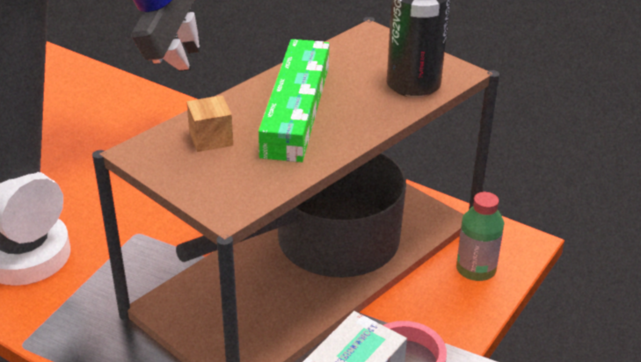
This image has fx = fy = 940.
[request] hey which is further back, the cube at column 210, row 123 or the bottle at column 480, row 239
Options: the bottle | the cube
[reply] the bottle
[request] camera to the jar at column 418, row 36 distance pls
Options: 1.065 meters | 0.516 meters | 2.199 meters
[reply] 1.065 meters
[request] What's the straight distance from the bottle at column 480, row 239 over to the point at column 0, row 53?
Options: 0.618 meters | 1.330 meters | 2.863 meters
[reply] 0.618 meters
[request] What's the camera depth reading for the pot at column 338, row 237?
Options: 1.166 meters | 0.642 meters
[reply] 1.166 meters
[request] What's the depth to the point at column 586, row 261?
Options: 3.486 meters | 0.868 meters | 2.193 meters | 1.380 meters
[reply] 2.193 meters
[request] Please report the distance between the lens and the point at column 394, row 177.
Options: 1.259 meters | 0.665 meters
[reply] 1.259 meters
